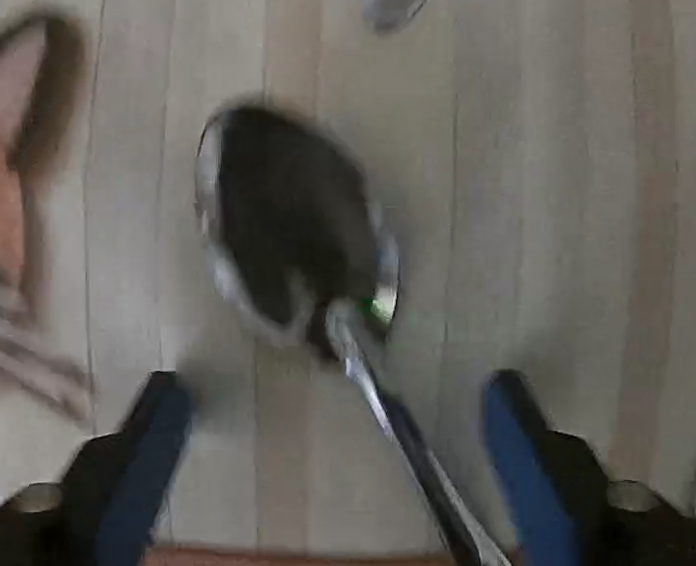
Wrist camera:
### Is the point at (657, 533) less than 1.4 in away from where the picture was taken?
No.

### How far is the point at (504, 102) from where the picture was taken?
12.7 cm.

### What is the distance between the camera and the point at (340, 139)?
12.7 cm.

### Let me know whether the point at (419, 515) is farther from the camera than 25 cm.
No.

